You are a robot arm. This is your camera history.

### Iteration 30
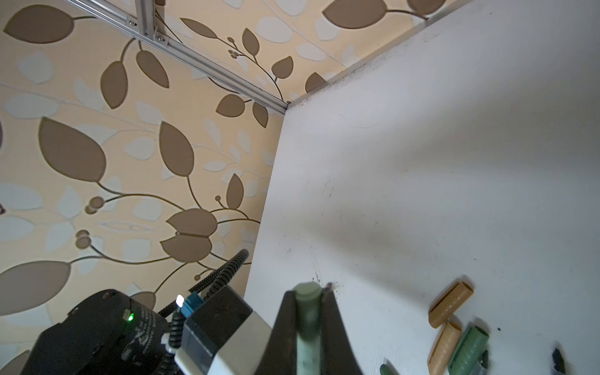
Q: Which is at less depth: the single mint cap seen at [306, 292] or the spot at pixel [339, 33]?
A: That would be the single mint cap seen at [306, 292].
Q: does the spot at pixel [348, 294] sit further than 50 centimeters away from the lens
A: no
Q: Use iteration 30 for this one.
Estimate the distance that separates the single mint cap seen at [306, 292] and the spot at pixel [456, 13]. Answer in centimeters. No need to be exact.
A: The distance is about 42 centimeters.
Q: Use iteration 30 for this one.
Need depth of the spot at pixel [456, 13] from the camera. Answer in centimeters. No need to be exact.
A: Looks like 31 centimeters.

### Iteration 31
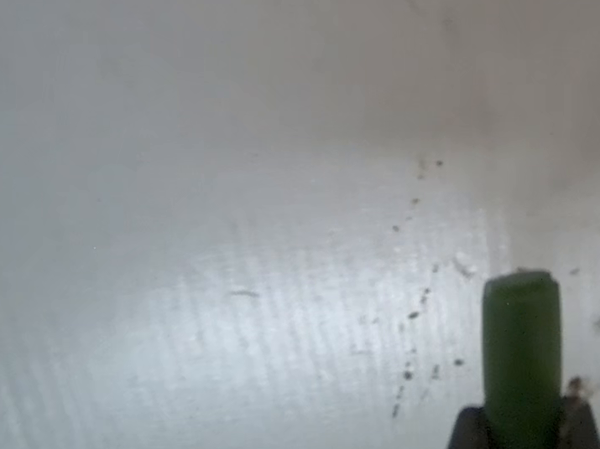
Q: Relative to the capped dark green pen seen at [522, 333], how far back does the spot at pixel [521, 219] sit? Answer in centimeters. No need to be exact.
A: Estimated 4 centimeters.

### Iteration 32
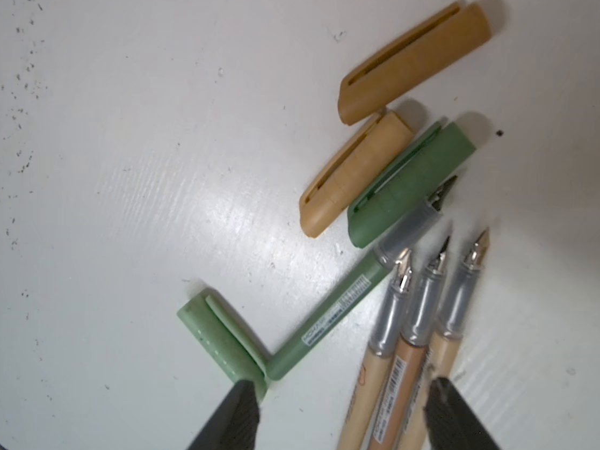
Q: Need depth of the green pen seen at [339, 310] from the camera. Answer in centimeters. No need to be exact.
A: Depth: 16 centimeters.
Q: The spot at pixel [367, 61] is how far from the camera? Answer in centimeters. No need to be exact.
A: Maybe 13 centimeters.

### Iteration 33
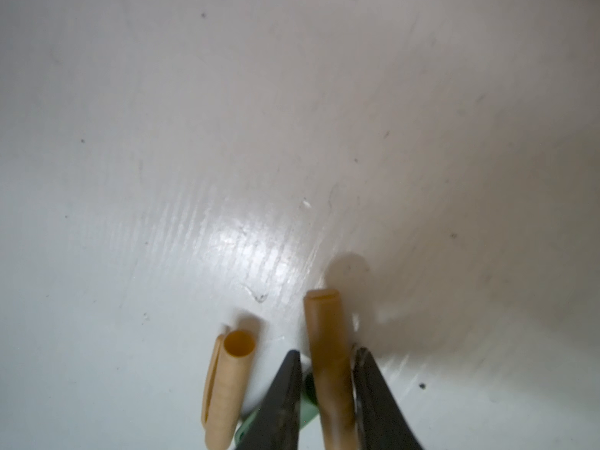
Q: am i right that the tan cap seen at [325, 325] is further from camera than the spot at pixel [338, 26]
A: yes
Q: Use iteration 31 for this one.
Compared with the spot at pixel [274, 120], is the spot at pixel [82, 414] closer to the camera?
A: no
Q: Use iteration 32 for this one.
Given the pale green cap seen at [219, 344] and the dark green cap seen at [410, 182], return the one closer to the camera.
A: The nearer one is the dark green cap.
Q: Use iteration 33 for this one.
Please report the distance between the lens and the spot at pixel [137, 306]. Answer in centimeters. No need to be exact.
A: I'd estimate 11 centimeters.
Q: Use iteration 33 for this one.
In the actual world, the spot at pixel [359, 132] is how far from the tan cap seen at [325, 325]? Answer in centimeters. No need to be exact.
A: It comes to 6 centimeters.
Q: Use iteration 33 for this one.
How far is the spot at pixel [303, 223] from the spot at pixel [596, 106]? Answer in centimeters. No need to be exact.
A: approx 8 centimeters
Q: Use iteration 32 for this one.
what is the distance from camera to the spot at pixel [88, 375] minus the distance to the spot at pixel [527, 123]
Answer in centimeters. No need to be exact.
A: by 12 centimeters
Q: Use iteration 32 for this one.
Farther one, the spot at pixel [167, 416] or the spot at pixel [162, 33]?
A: the spot at pixel [167, 416]
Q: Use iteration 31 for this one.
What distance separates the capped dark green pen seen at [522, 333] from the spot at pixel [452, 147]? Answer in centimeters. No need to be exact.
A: Somewhere around 5 centimeters.
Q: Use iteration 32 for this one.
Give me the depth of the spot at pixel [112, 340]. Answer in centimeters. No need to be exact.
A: The spot at pixel [112, 340] sits about 22 centimeters away.
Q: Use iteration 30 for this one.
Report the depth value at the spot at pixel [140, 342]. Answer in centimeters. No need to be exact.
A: Somewhere near 16 centimeters.
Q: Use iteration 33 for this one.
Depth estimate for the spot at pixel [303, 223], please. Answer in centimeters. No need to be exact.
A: 9 centimeters, roughly.
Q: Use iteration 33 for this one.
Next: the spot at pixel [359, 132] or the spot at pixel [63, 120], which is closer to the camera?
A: Looks like the spot at pixel [359, 132].
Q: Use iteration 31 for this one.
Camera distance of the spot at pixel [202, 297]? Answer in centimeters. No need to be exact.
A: Close to 15 centimeters.
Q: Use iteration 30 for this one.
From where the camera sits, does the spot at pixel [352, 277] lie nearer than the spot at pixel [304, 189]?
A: yes
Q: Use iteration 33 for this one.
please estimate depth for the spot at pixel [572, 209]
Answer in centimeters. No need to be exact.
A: 6 centimeters, roughly.
